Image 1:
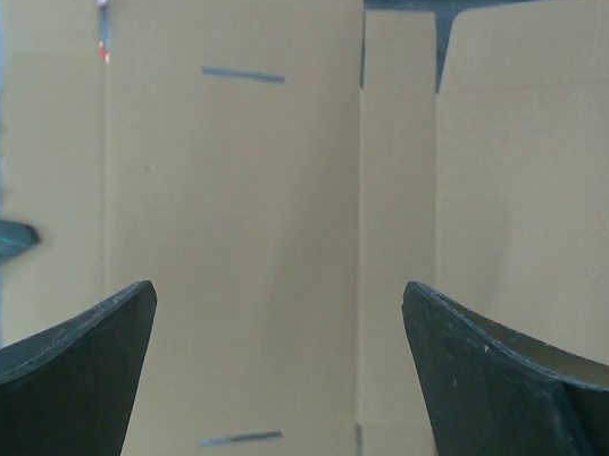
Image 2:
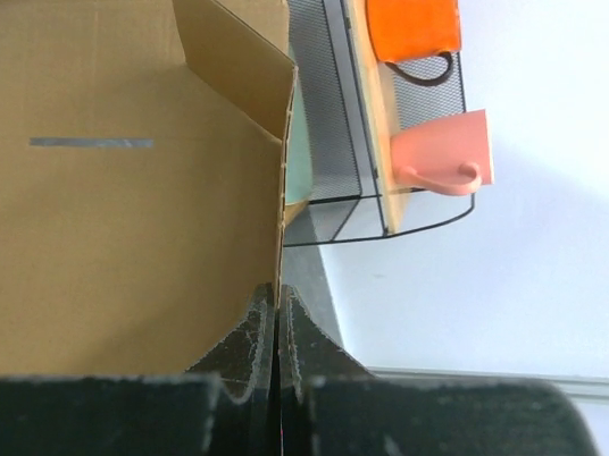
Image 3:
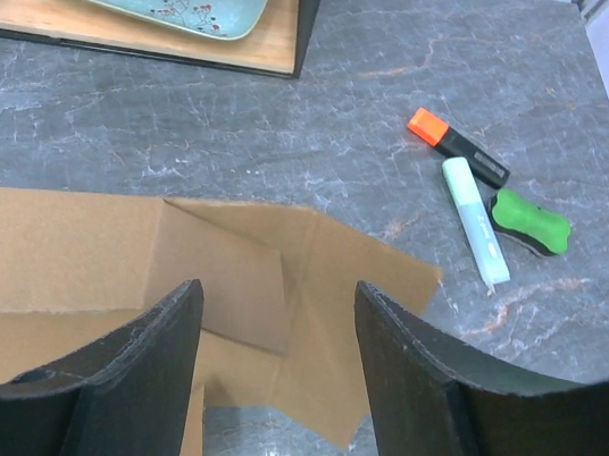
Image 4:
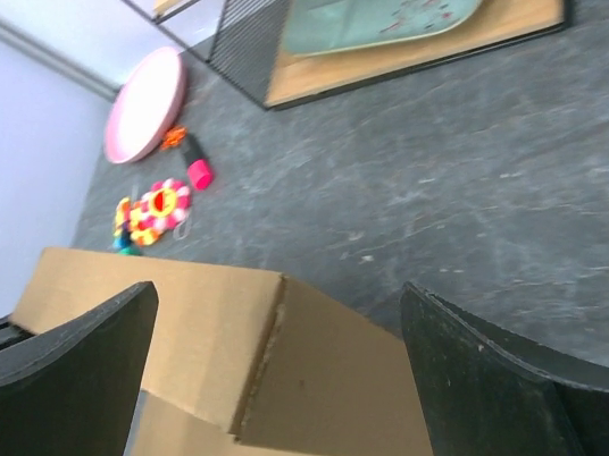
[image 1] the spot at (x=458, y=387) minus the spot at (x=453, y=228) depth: -28.4cm
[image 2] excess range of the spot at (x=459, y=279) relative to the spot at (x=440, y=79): 26.0cm
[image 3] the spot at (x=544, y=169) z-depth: 44.9cm
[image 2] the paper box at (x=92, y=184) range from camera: 19.6cm
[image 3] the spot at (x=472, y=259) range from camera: 39.1cm
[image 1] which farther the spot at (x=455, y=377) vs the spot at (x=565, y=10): the spot at (x=565, y=10)
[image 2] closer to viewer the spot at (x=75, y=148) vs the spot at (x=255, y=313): the spot at (x=255, y=313)
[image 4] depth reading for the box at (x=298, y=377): 16.6cm
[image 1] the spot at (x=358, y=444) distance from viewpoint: 35.9cm
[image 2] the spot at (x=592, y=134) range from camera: 58.1cm
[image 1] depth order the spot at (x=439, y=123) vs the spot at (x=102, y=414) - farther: the spot at (x=439, y=123)
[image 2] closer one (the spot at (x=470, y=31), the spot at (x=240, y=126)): the spot at (x=240, y=126)
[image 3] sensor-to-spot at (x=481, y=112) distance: 46.2cm
